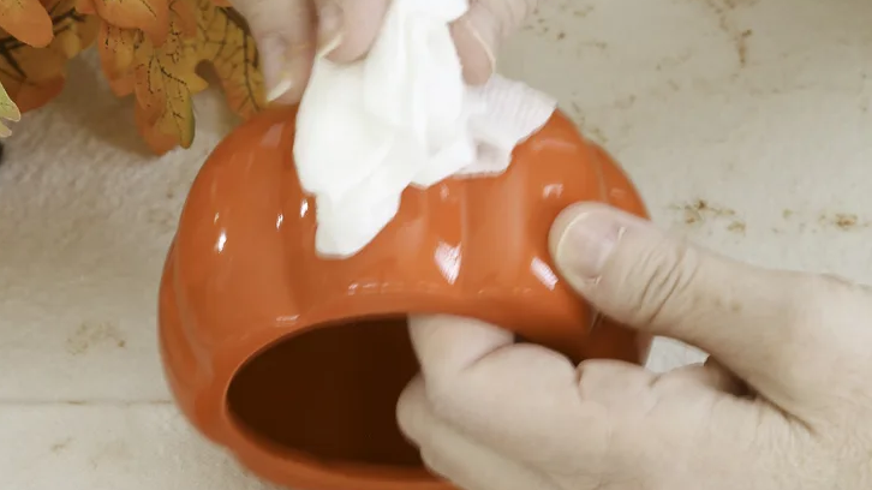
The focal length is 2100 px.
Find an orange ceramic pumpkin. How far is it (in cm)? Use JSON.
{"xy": [345, 316], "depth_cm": 49.8}
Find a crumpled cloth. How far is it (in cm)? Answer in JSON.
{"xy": [404, 112], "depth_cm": 48.2}
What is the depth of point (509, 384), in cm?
49.9
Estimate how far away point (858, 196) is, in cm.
64.4
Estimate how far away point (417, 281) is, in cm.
48.9
